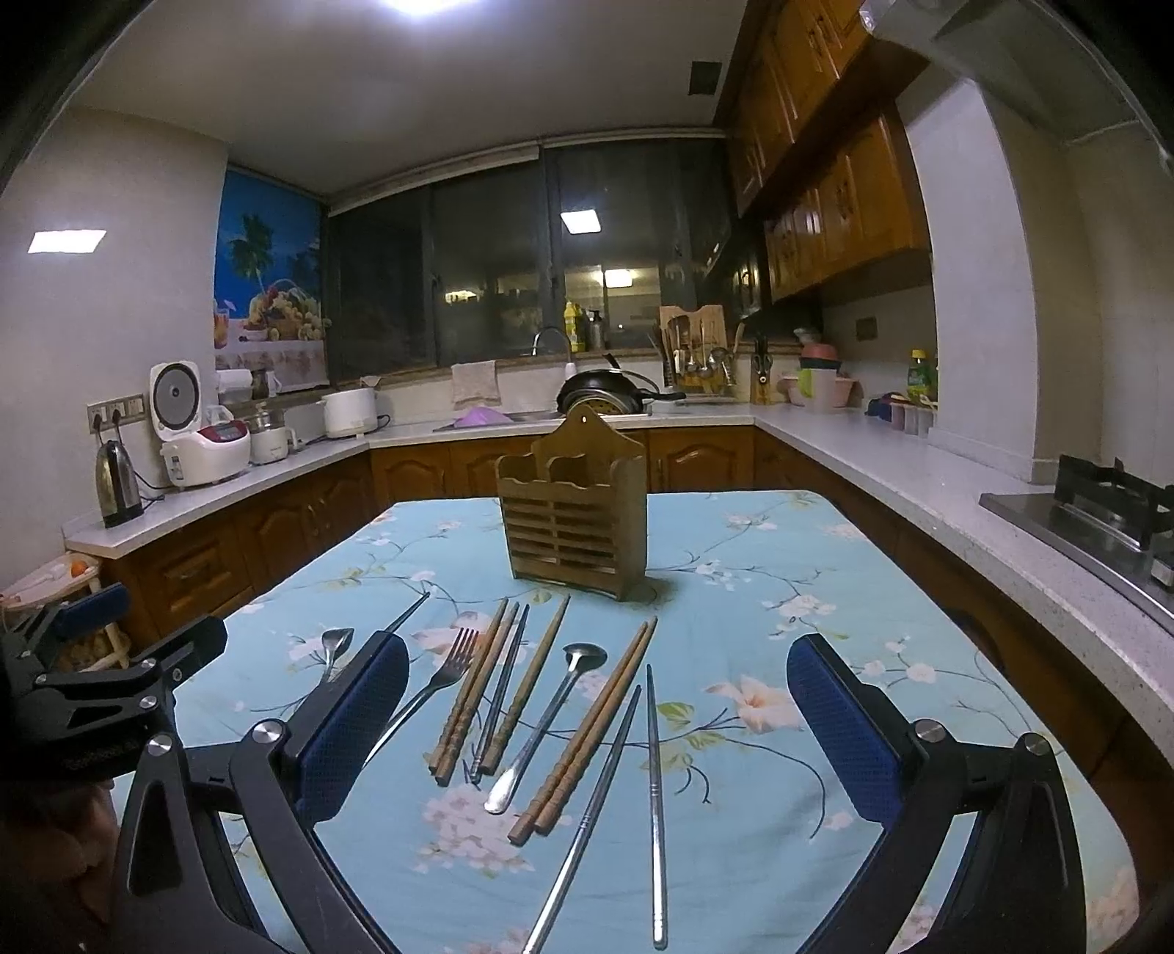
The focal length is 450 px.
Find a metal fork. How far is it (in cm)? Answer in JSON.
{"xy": [454, 667], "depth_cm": 34.3}
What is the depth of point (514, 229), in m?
1.967
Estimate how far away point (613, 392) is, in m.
1.551
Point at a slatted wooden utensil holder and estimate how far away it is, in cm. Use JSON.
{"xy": [577, 494], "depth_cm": 43.4}
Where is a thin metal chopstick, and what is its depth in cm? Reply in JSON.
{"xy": [580, 839], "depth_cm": 18.7}
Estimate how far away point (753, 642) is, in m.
0.348
